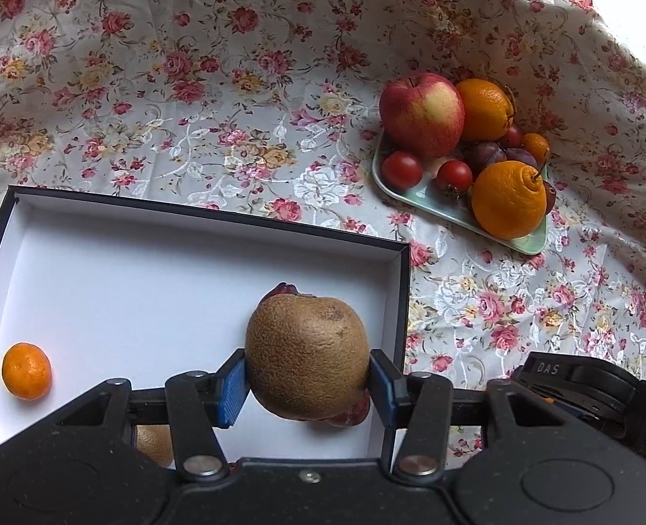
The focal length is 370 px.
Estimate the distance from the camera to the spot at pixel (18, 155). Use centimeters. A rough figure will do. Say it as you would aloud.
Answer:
Twenty-four centimetres
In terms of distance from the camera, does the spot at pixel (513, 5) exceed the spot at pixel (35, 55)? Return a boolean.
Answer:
True
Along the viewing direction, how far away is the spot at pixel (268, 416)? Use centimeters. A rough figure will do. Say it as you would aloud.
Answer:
Twenty-three centimetres
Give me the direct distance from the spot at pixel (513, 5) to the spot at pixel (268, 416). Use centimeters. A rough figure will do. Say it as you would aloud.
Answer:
Forty centimetres
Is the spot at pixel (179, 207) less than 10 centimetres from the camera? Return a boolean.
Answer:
False
